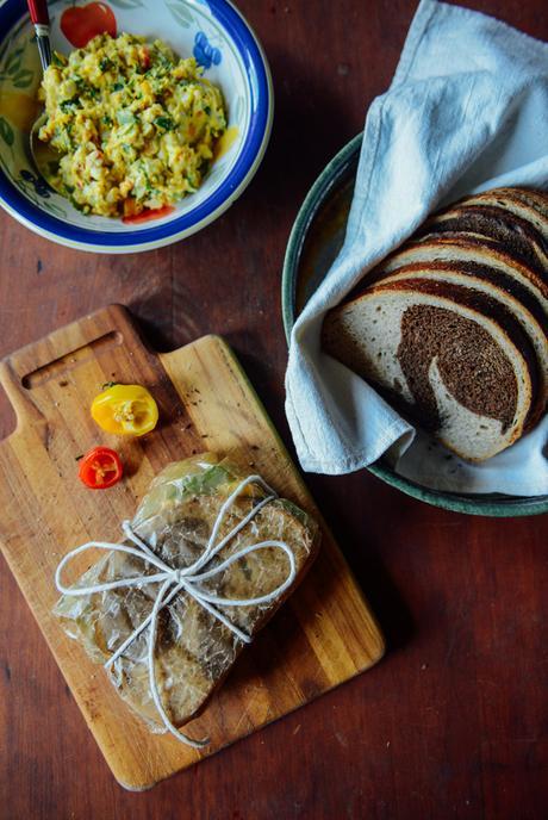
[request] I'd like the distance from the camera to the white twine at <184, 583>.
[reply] 530 millimetres, roughly.
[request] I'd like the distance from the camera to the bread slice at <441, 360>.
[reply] 536 millimetres, roughly.
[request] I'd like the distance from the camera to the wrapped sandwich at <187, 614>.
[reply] 533 millimetres, roughly.
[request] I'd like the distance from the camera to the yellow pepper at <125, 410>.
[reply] 555 millimetres, roughly.
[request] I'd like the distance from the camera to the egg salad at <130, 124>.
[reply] 528 millimetres, roughly.
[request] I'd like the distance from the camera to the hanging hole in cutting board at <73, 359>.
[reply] 575 millimetres, roughly.
